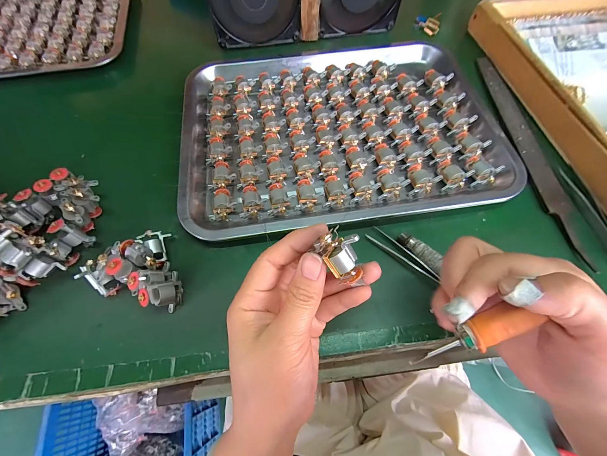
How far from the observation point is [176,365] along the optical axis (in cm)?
21.3

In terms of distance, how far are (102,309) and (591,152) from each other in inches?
19.31

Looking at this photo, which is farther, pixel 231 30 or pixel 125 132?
pixel 231 30

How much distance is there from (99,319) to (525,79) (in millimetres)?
526

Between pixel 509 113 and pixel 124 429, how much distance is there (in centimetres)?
105.8

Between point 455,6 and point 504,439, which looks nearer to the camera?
point 504,439

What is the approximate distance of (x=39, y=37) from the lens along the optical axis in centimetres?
39.5

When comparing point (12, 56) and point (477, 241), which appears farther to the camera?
point (12, 56)

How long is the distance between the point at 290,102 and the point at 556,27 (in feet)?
1.255

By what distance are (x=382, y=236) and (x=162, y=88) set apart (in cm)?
36.1

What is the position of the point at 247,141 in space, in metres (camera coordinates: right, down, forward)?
(-0.062, -0.097, 0.300)

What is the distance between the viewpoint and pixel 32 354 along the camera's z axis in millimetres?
218

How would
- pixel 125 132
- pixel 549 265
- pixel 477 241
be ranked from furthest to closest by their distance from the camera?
pixel 125 132, pixel 477 241, pixel 549 265

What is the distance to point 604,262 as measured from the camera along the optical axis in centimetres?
24.7

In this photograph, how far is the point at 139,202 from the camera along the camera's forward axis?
28.9 cm

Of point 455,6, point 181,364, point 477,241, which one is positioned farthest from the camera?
point 455,6

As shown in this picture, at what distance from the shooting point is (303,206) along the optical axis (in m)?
0.268

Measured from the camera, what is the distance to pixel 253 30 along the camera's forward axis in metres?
0.384

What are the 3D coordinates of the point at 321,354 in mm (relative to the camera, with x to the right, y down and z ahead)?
(15, 101, 215)

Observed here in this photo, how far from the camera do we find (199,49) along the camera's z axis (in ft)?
1.405

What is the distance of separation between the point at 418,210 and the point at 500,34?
301mm

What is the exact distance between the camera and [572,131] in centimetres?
28.7

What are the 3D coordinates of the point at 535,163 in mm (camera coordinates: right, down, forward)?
(252, -69, 292)
